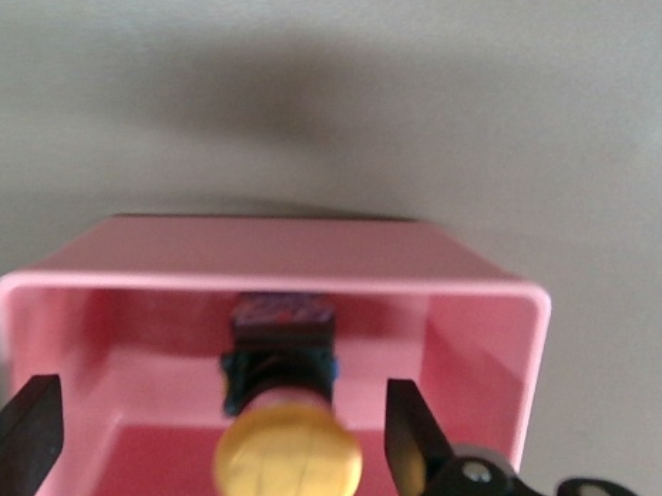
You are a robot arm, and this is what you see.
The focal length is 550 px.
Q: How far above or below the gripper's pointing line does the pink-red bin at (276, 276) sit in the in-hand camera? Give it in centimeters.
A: 3.9cm up
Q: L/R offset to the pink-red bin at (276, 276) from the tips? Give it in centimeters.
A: 1.4cm to the right
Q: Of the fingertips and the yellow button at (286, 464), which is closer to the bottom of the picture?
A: the yellow button at (286, 464)
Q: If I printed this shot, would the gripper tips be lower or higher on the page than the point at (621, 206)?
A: lower
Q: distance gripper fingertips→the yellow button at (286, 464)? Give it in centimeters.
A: about 2.9cm
